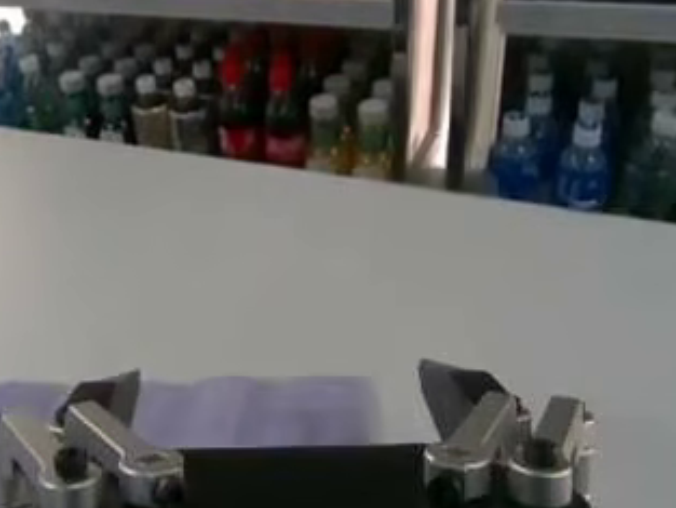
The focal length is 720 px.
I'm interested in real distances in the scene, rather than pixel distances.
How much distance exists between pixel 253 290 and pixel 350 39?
0.832 m

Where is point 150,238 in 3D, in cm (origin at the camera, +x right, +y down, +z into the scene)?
(-9.5, -0.8, 35.3)

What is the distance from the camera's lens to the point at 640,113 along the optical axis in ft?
2.901

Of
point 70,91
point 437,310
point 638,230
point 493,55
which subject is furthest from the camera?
point 70,91

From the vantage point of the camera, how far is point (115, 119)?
1.092 metres

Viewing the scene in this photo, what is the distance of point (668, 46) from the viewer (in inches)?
37.55

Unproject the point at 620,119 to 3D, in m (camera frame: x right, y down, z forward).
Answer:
(0.357, -0.171, 0.946)

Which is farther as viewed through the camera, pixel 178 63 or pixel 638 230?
pixel 178 63

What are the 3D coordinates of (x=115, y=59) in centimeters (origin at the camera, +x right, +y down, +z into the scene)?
(-38.0, -33.1, 117.8)

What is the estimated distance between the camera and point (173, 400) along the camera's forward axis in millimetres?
268

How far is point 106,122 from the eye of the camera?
109.7 cm

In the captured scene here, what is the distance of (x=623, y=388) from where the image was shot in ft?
0.879

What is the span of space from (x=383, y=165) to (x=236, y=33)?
1.194 feet

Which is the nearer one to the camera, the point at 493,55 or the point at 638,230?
the point at 638,230

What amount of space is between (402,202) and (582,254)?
88 mm

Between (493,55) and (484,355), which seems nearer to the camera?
(484,355)

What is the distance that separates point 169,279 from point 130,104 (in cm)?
84.8

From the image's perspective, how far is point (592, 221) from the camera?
0.348 metres

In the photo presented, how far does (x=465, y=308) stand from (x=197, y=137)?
79.7 centimetres

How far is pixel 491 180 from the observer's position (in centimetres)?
94.8

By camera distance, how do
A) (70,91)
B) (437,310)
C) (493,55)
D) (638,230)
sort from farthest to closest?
(70,91) → (493,55) → (638,230) → (437,310)

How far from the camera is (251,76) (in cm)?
100.1

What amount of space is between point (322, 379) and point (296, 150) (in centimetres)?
74.7
